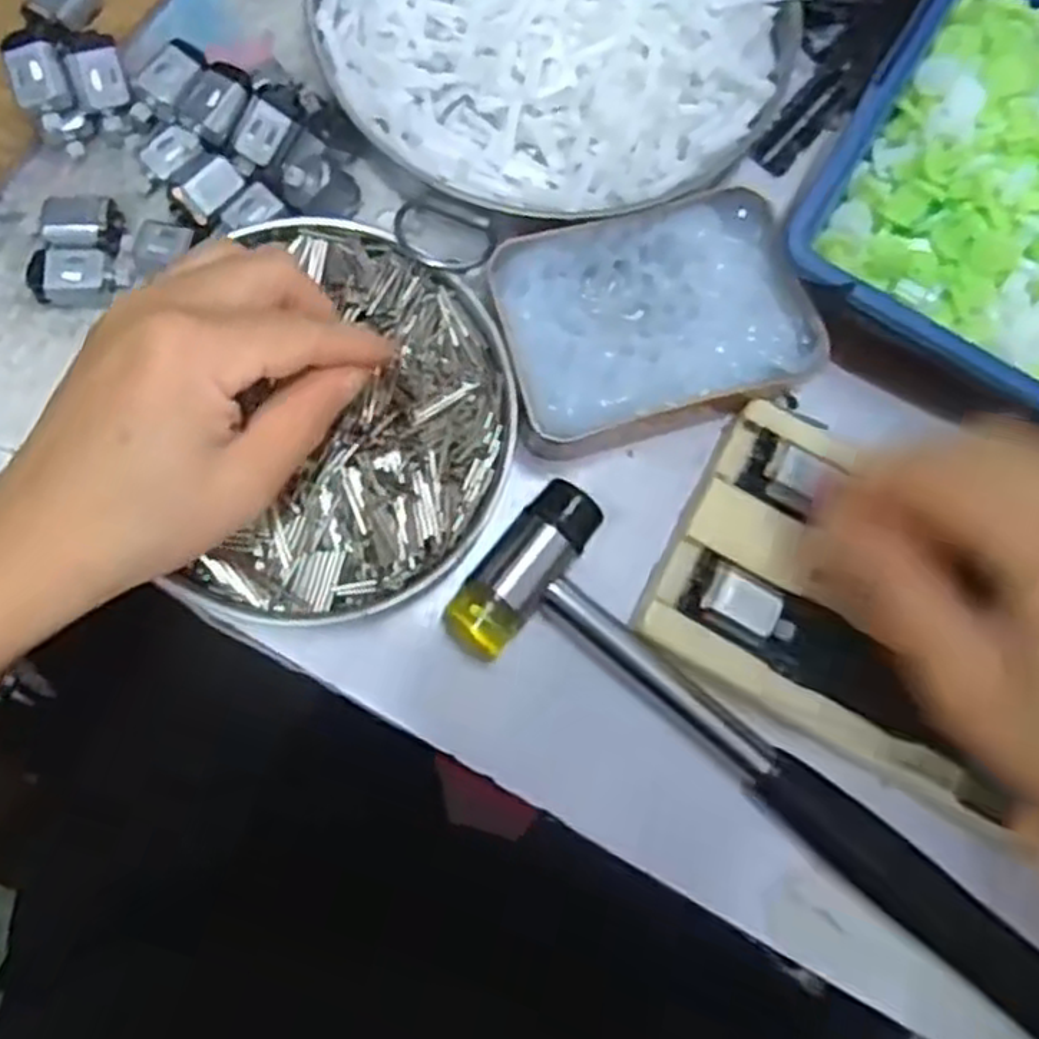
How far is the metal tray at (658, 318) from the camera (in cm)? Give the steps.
Edge pixels: (507, 352), (795, 272)
True span ≈ 10.5 cm
Span in the image = √((795 − 507)² + (352 − 272)²) = 299 px
Focal length ≈ 940 px
Depth = focal length × true span ÷ span in the image = 940 × 10.5 ÷ 299 = 33.0 cm
